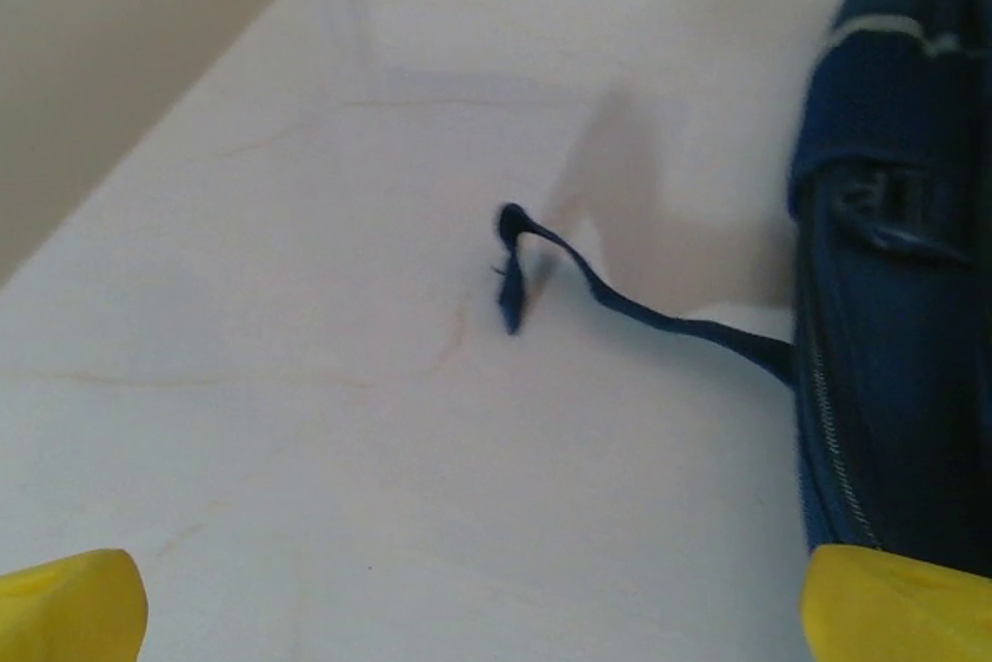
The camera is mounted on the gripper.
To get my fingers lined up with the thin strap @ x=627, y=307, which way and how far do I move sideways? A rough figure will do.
5 cm right
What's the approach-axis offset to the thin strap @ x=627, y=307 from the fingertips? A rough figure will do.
13 cm
